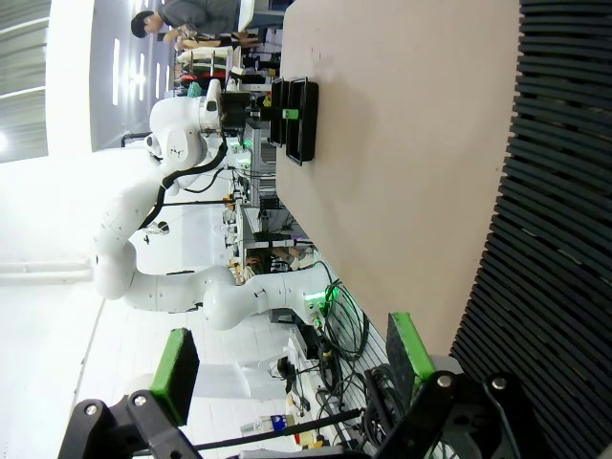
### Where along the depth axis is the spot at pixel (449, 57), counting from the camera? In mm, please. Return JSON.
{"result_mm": 300}

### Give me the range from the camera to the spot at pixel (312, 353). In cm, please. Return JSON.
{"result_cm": 116.7}

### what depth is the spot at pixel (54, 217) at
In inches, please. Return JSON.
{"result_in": 144.3}

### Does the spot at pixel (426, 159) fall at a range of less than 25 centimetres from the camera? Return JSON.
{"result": false}

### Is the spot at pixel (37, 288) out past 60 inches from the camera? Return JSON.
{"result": true}

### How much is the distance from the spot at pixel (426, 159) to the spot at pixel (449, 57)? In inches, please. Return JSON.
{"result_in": 4.6}

